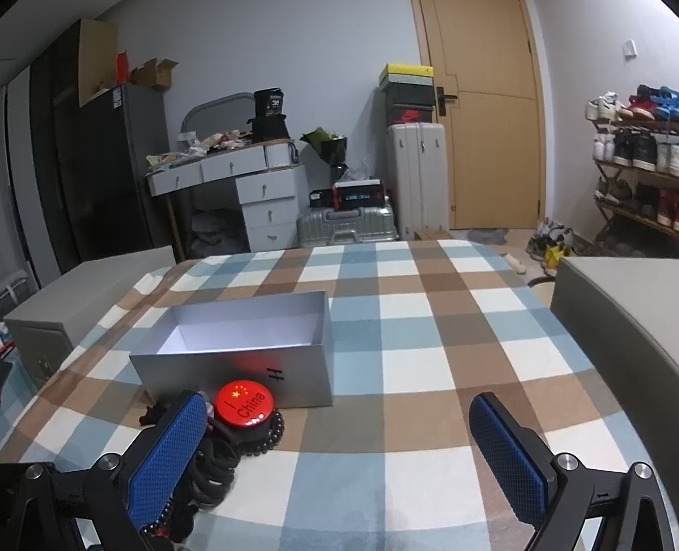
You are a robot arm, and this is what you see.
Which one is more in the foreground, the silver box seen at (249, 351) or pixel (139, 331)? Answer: The silver box seen at (249, 351) is closer to the camera.
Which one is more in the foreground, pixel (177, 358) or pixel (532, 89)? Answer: Pixel (177, 358) is closer to the camera.
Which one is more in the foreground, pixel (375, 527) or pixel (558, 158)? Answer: Pixel (375, 527) is closer to the camera.
